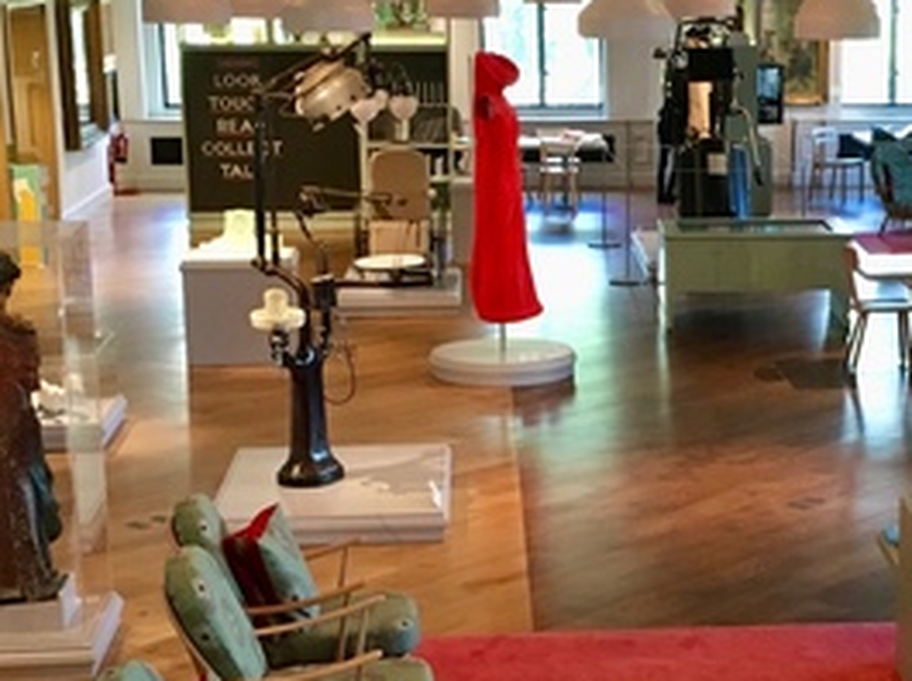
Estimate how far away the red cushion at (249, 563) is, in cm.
818.8
